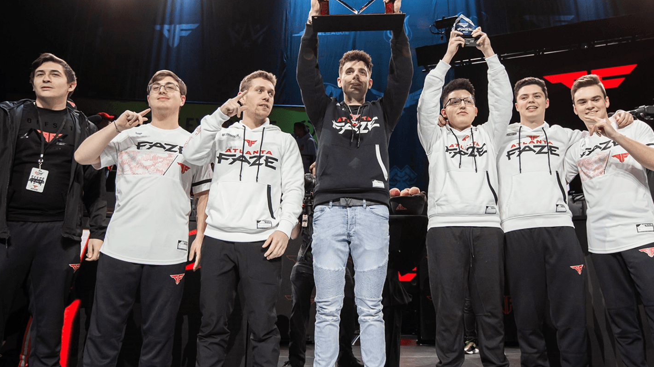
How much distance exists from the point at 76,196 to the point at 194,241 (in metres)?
0.71

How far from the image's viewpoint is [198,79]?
30.5 ft

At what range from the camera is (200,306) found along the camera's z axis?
234cm

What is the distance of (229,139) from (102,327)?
3.74 ft

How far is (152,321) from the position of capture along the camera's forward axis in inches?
93.7

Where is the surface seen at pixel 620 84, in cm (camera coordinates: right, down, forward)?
(481, -162, 716)

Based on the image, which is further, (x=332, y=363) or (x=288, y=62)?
(x=288, y=62)

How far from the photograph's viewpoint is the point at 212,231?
242 cm

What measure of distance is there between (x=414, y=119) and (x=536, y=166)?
5.99m

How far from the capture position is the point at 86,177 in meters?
2.88

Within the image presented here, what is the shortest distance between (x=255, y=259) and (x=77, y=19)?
895cm

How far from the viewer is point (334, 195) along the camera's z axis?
7.96 feet

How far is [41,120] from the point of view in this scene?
2.74 m

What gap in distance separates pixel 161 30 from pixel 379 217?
8601 mm

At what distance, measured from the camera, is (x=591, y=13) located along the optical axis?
8306 millimetres

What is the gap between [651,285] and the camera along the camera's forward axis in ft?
7.35

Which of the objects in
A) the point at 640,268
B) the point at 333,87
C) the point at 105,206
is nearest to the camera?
the point at 640,268

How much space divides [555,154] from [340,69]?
4.58 feet

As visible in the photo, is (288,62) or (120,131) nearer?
(120,131)

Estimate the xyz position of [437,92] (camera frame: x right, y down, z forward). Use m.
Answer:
(0.66, -0.54, 2.67)

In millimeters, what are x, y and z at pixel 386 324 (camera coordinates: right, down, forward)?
(418, 982, 3153)

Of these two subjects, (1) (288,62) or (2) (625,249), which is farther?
(1) (288,62)

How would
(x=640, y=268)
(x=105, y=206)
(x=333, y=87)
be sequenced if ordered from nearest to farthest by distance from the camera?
(x=640, y=268) < (x=105, y=206) < (x=333, y=87)
